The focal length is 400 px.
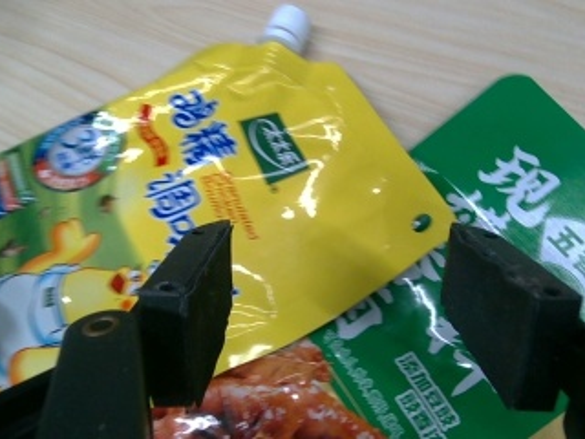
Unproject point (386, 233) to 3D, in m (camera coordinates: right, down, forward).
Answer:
(0.034, 0.005, 0.143)

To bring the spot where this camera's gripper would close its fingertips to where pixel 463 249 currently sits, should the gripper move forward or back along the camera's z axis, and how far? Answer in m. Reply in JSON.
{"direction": "back", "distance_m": 0.021}

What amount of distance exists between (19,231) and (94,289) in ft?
0.150

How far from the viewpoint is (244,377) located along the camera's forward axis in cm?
14.1

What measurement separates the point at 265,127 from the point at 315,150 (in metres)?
0.024

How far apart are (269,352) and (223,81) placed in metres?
0.121

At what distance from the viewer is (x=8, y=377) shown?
0.148 m

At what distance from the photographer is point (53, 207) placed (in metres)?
0.167

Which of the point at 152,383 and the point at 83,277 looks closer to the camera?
the point at 152,383

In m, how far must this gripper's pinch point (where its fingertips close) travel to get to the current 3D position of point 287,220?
0.046

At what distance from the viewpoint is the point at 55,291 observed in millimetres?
154

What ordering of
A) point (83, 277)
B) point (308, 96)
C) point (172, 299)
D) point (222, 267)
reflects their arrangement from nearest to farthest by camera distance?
1. point (172, 299)
2. point (222, 267)
3. point (83, 277)
4. point (308, 96)

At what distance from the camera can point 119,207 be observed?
6.40 inches

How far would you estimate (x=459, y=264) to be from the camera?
0.092 meters

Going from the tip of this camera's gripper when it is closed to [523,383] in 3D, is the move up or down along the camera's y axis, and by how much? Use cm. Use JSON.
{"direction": "down", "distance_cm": 2.3}

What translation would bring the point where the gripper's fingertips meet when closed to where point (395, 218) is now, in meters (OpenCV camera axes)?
(0.027, -0.007, 0.032)

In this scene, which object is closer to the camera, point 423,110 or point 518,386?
point 518,386

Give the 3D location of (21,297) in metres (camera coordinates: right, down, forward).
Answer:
(-0.106, 0.030, 0.156)

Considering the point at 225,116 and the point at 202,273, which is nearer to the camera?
the point at 202,273

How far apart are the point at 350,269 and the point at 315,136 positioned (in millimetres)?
59

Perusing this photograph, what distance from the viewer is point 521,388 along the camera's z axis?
0.233ft

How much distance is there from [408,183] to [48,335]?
0.479 feet

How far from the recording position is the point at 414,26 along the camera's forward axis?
0.194m

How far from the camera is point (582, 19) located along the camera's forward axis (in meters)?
0.179

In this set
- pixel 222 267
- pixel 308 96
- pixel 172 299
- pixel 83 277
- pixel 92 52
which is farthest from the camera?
pixel 92 52

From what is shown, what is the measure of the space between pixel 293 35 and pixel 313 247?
0.105 meters

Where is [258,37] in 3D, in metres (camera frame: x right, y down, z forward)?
(-0.018, -0.096, 0.210)
